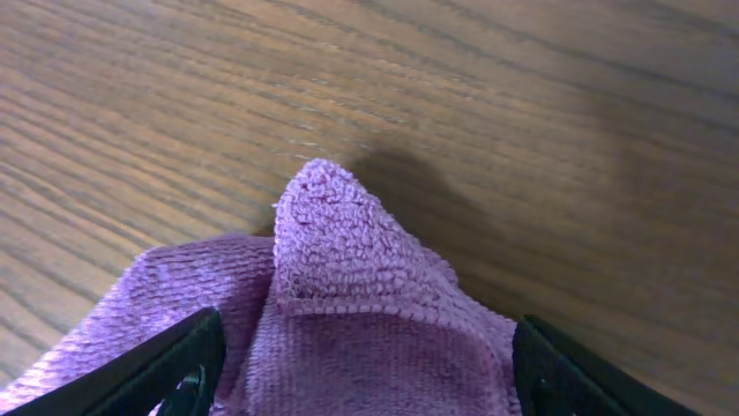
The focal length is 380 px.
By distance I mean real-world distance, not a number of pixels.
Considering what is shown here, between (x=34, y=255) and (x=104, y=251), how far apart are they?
3.1cm

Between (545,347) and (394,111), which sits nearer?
(545,347)

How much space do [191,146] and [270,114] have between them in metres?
0.03

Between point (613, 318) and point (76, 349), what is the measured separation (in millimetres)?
151

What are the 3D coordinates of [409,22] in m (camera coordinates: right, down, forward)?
(0.017, -0.071, 0.145)

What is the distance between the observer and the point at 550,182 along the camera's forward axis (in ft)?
0.42

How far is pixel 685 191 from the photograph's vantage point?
12.1 cm

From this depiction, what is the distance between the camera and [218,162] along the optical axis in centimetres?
14.5

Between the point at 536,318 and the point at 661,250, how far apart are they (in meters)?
0.06

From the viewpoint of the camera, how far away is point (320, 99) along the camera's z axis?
144 mm

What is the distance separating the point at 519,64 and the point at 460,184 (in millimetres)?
50

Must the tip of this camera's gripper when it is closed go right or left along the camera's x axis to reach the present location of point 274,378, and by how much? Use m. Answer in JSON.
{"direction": "left", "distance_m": 0.021}

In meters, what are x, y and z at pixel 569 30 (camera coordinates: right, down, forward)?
(0.075, -0.064, 0.136)

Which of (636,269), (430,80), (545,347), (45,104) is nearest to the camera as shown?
(545,347)

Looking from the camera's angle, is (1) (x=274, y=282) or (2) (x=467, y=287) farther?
(2) (x=467, y=287)

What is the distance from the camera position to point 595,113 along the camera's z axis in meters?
0.13

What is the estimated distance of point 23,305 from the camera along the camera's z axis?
0.474ft

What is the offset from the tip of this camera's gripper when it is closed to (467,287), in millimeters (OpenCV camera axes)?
(34, -8, 30)

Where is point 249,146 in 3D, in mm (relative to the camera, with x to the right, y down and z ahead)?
(-45, -23, 144)

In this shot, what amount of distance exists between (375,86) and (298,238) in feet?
0.25

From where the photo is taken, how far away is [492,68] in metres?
0.14

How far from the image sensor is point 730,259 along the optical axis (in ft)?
0.38

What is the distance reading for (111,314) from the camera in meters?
0.09

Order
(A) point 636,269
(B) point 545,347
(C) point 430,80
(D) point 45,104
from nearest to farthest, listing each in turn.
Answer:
(B) point 545,347, (A) point 636,269, (C) point 430,80, (D) point 45,104

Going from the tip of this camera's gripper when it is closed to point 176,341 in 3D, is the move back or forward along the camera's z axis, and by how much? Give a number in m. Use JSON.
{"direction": "back", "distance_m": 0.018}

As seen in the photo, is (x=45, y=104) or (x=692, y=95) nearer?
(x=692, y=95)

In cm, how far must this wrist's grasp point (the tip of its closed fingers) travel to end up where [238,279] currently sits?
3.7
